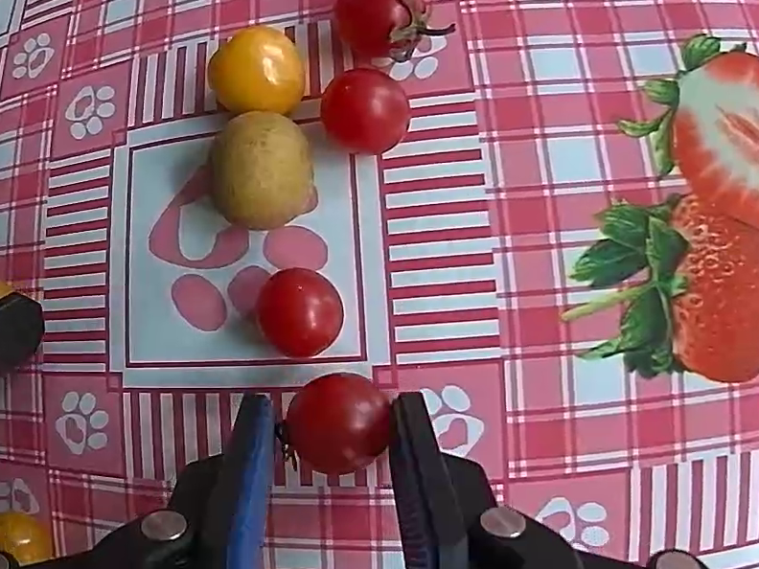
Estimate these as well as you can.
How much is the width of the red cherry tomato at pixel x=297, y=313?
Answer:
0.020 metres
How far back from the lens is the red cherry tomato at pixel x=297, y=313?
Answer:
0.125 metres
